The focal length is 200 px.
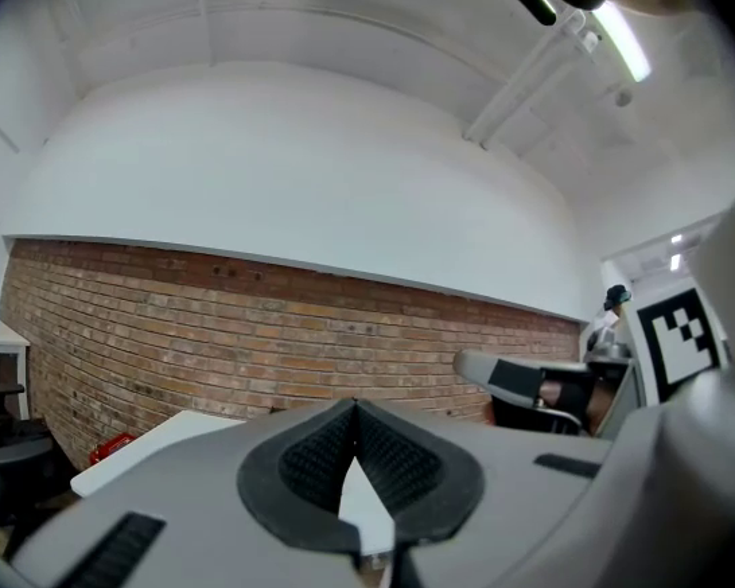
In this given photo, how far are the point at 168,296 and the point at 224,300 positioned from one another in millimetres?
285

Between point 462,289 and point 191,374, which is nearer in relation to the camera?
point 191,374

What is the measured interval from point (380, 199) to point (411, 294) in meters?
0.511

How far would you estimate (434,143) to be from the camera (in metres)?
1.257

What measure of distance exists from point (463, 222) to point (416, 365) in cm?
86.8

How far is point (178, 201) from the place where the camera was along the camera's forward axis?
2.155 feet

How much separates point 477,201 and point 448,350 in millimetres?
1006

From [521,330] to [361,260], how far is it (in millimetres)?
1349

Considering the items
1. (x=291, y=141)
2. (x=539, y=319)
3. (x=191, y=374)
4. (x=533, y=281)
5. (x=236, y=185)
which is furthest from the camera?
(x=539, y=319)

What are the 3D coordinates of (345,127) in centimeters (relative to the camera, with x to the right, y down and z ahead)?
(-12.0, -101.2, 103.0)

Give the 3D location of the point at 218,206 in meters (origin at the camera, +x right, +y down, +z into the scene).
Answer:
(-0.635, -0.385, 0.714)

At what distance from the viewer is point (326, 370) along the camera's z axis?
2.801 ft

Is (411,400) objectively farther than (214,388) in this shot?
Yes

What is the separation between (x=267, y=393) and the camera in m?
0.753

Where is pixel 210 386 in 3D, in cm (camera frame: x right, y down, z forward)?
(-66.5, 39.7, 68.0)

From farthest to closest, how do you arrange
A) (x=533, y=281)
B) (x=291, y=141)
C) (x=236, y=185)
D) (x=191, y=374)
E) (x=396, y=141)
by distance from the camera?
(x=533, y=281), (x=396, y=141), (x=291, y=141), (x=236, y=185), (x=191, y=374)

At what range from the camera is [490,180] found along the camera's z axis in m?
1.386

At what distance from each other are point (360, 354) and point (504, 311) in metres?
1.087

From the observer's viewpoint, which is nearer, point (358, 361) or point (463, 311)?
point (358, 361)

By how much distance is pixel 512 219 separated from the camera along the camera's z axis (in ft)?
4.447

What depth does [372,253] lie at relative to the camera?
886mm

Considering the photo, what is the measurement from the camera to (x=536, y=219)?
1527 mm

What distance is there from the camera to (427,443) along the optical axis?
61 millimetres
